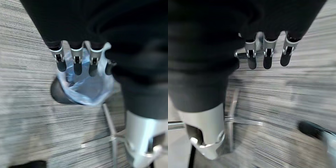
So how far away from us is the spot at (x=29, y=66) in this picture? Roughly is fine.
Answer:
0.58 m
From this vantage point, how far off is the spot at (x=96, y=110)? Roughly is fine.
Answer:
0.69 m
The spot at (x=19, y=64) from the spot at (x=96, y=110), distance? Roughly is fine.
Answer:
0.49 m
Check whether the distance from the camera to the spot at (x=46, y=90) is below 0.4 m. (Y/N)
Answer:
N
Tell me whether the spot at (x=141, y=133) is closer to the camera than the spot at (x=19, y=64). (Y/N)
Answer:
Y
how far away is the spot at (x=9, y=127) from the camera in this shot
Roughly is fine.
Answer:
0.49 m
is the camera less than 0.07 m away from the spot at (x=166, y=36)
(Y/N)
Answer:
Y
